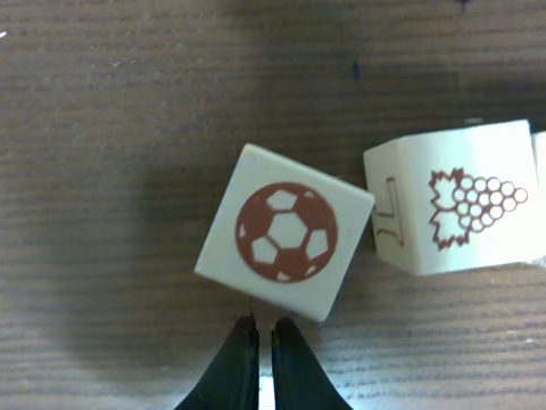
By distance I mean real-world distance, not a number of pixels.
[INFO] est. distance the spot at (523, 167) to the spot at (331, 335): 6.6 cm.
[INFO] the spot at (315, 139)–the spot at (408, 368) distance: 7.4 cm.
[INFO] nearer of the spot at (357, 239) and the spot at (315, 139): The spot at (357, 239).
